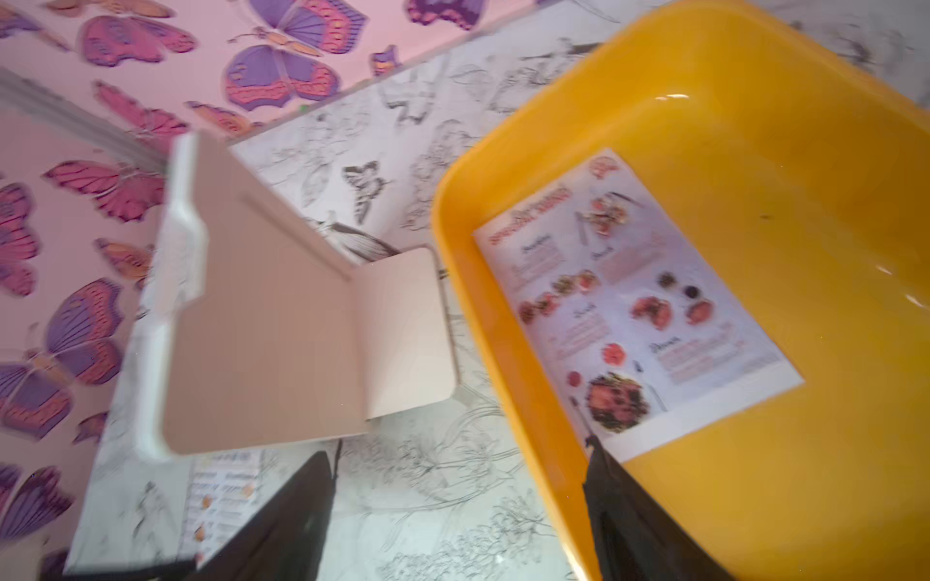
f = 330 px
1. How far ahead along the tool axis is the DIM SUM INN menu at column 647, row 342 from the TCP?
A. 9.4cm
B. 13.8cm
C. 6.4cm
B
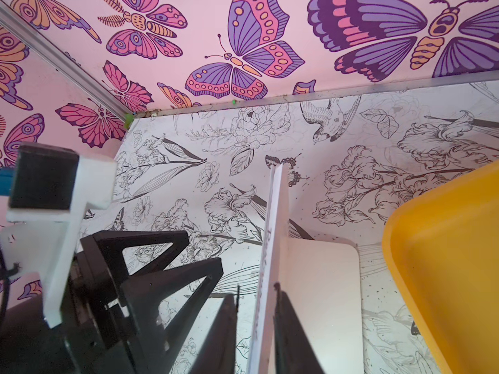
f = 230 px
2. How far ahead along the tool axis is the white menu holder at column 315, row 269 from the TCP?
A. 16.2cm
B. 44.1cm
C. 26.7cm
A
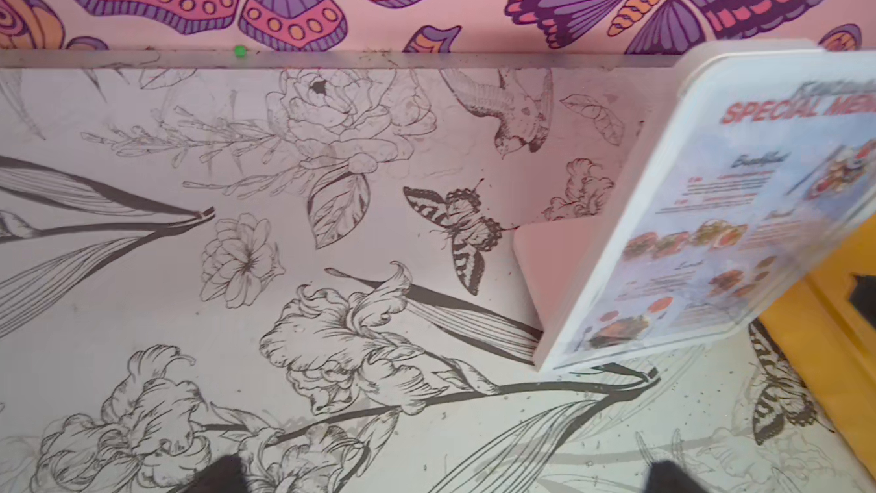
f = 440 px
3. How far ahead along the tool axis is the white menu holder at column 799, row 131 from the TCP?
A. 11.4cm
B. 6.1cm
A
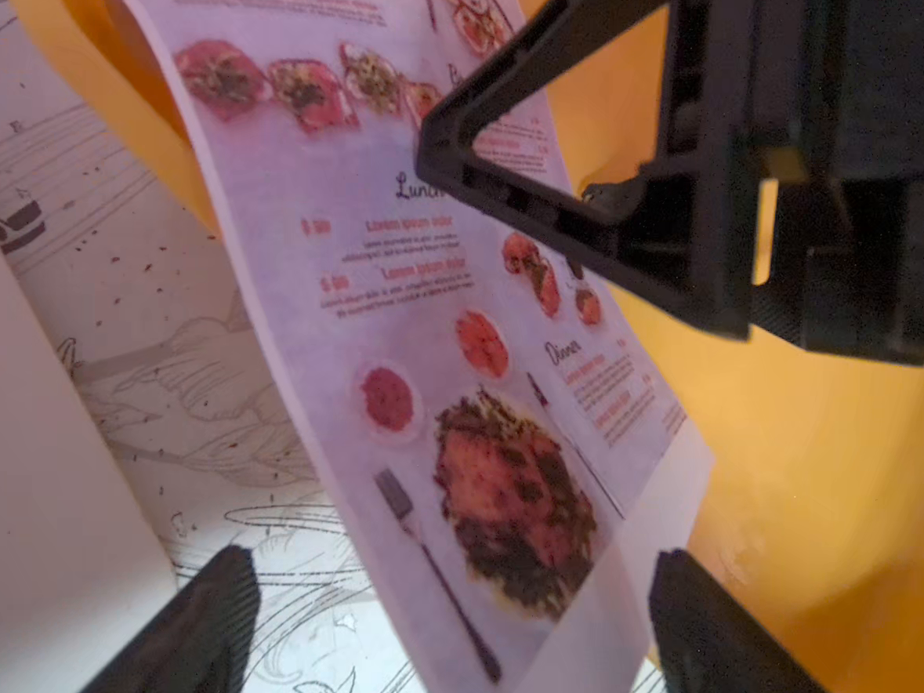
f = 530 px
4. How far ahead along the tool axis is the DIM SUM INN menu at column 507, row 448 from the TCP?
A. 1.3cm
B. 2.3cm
B
